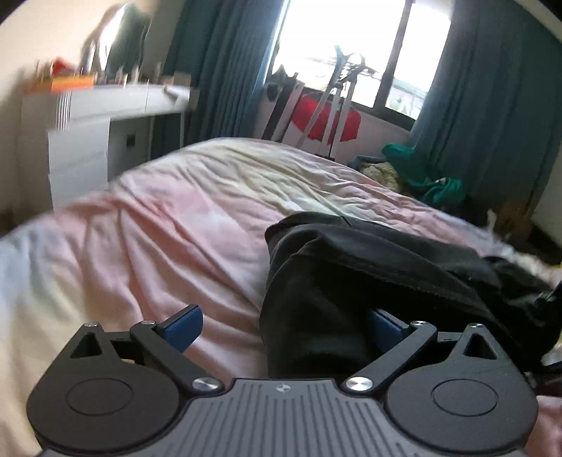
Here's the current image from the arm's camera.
| the bed located at (175, 229) depth estimate (m) | 0.27 |
